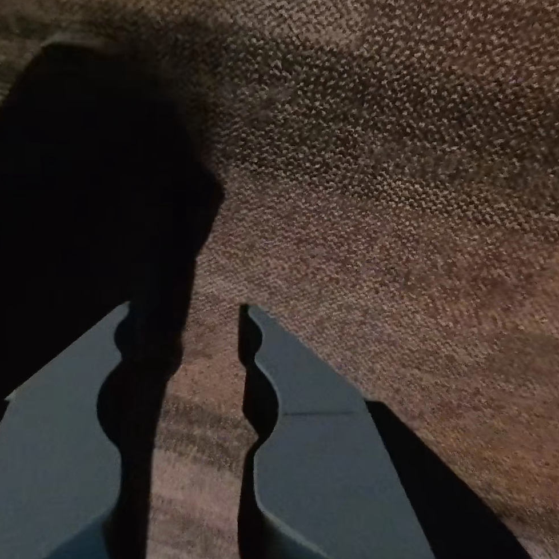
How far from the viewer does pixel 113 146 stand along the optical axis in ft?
1.391

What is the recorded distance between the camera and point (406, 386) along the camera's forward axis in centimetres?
67.9

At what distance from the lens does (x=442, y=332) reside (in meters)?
0.648

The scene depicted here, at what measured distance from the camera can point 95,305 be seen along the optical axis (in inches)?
11.25

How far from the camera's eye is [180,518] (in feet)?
2.693

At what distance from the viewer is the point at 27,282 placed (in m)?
0.254

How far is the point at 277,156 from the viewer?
586 millimetres

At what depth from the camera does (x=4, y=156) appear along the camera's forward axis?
0.313 m
